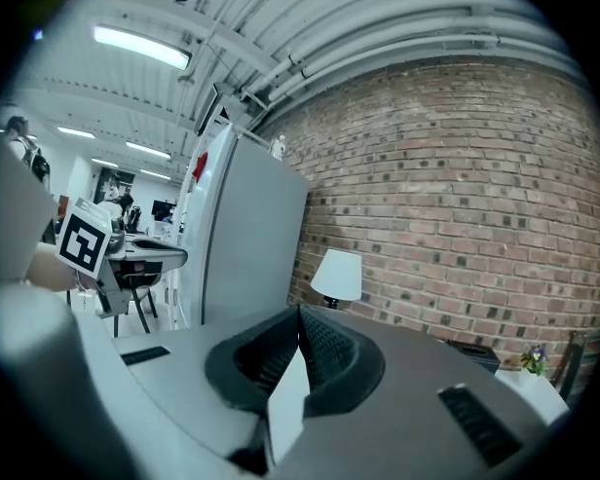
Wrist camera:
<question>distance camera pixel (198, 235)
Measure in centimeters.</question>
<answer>45.9 cm</answer>
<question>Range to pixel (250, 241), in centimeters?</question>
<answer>62.7 cm</answer>
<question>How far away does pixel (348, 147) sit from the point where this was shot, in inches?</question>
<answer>30.6 in</answer>
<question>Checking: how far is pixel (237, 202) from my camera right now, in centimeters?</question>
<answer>55.0 cm</answer>
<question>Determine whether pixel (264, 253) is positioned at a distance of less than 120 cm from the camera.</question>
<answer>Yes</answer>
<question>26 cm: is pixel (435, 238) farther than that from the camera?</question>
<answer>Yes</answer>
